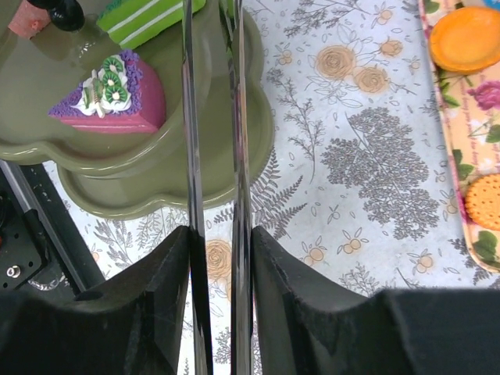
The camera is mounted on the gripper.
Operator: If someone blew on the orange biscuit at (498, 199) from the side facing away from the middle of the photo, which way would it drift in the image, right or left?
Robot: left
Operator: If you were aiming the camera, would you swing it left or right to put the orange biscuit dead centre?
Robot: right
Operator: If this photo were rotated 90 degrees counterclockwise, would the green pastry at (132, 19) end up nearer the bottom or top?
Robot: bottom
